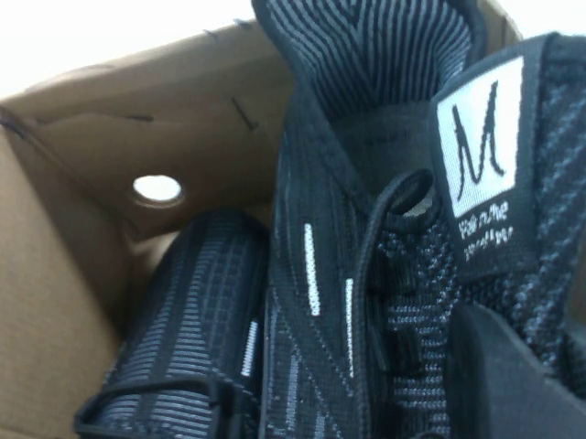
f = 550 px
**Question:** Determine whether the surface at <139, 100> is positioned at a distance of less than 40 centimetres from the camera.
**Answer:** Yep.

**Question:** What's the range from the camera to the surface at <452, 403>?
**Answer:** 11.0 centimetres.

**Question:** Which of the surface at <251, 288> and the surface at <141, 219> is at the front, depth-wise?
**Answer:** The surface at <251, 288>.

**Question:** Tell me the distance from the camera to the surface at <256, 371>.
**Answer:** 21.8 centimetres.

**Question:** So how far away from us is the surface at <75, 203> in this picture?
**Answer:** 27.3 centimetres.

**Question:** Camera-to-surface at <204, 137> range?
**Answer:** 25.8 centimetres.

